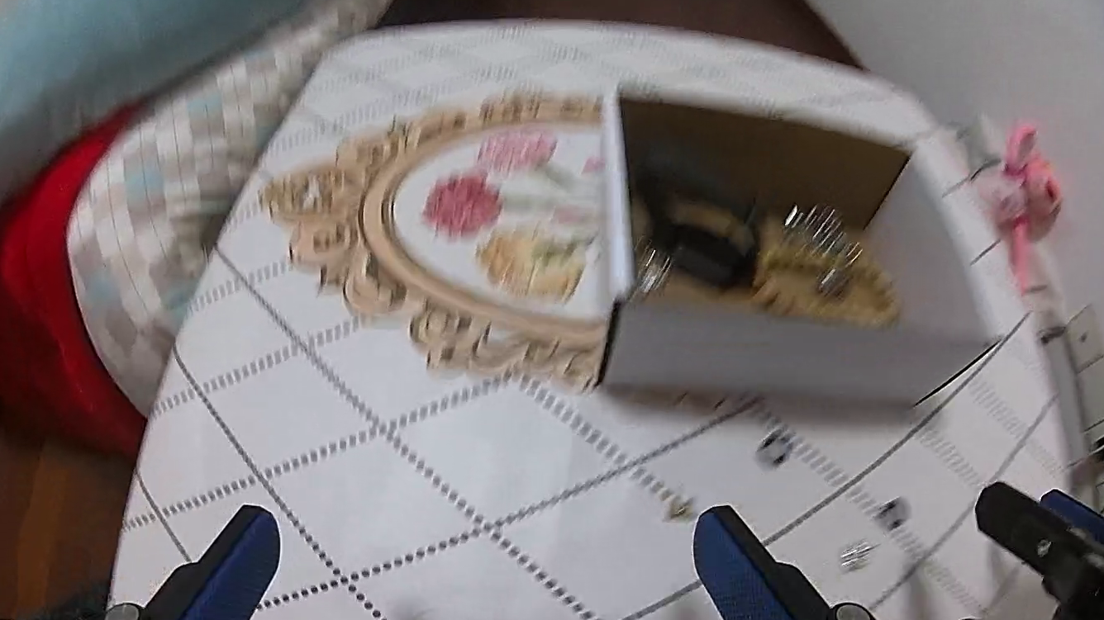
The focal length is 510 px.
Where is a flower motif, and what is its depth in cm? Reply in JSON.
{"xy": [463, 205], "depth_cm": 26.8}
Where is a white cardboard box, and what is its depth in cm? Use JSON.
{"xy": [665, 343], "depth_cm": 17.3}
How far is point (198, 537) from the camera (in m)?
0.20
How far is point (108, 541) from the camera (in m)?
0.63
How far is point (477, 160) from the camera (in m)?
0.28
